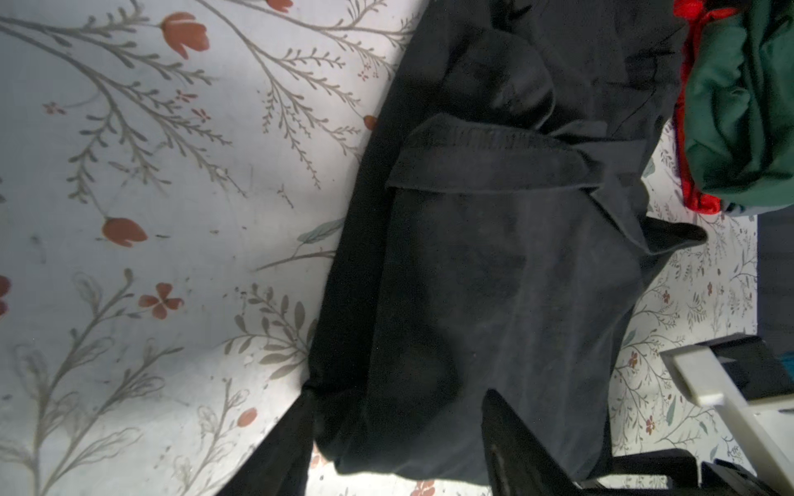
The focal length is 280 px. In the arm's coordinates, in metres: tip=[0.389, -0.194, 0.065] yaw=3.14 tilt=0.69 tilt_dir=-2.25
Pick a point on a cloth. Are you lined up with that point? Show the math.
Cloth: pixel (500, 228)
Spot straight below the gripper: (353, 369)
Offset right in the picture: about 0.052 m
Offset up in the picture: about 0.060 m
Picture right, in the arm's axes = (cos(yaw), sin(yaw)) = (cos(3.14), sin(3.14)) = (-1.000, 0.002)
Picture up, in the arm's axes = (-sin(yaw), cos(yaw)) = (-0.002, -1.000)
Move = offset right * picture right + offset up * picture up = 0.052 * (-1.000, 0.002) + 0.060 * (-0.002, -1.000) = (-0.052, -0.060) m
Target = tip + move = (0.389, -0.194) + (-0.052, -0.060) = (0.337, -0.254) m
Length of the move = sqrt((-0.052)^2 + (-0.060)^2) = 0.079 m
Lined up (within 0.02 m)? 0.079 >= 0.02, so no
